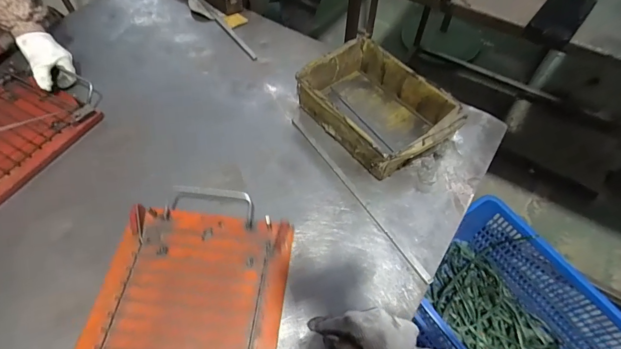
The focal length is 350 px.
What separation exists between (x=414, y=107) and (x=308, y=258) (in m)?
0.345

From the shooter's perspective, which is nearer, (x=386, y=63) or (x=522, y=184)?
(x=386, y=63)

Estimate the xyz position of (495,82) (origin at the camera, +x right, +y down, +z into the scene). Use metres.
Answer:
(0.814, -0.405, 1.518)

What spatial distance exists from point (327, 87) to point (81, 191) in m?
0.466

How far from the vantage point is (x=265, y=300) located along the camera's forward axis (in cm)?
46.7

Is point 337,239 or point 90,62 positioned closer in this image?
point 337,239

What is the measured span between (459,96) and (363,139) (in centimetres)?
131.1

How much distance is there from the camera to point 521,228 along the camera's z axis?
95.9cm

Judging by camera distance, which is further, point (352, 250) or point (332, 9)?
point (332, 9)

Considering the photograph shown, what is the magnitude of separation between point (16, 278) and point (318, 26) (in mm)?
1689

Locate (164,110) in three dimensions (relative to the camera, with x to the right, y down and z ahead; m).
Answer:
(-0.279, -0.123, 0.663)

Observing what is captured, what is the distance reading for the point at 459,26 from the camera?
5.338 feet

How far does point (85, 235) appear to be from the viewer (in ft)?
1.728

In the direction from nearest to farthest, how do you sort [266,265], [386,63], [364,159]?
[266,265], [364,159], [386,63]

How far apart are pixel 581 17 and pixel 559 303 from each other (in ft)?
2.591

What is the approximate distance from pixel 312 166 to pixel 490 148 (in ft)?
1.064

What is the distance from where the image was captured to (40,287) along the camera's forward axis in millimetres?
473

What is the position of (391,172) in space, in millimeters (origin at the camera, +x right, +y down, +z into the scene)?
(135, -4, 580)

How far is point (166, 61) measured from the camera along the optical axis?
725 millimetres

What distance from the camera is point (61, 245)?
1.671ft

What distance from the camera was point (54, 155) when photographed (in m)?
0.587

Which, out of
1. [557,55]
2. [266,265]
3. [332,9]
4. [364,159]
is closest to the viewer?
[266,265]

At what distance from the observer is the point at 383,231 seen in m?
0.526
